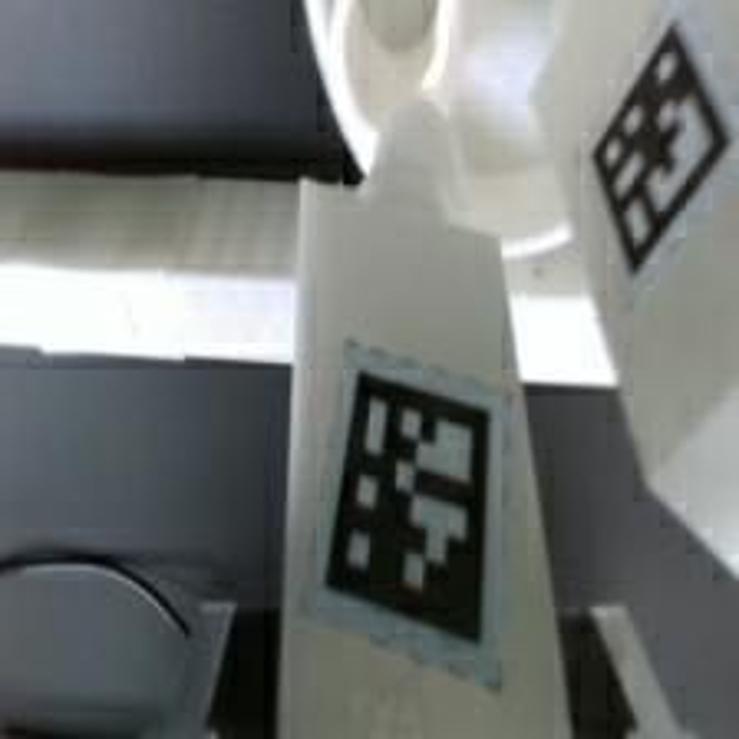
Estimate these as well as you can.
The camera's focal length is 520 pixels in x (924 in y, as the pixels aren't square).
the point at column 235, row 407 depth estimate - 0.233 m
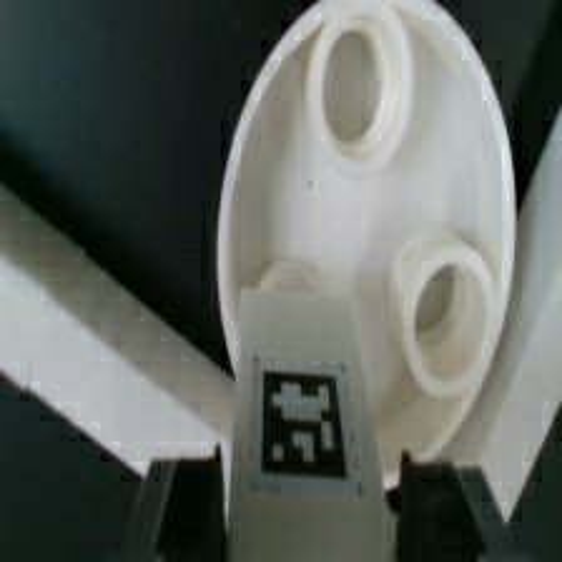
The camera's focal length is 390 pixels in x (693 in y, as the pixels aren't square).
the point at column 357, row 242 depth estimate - 0.158 m
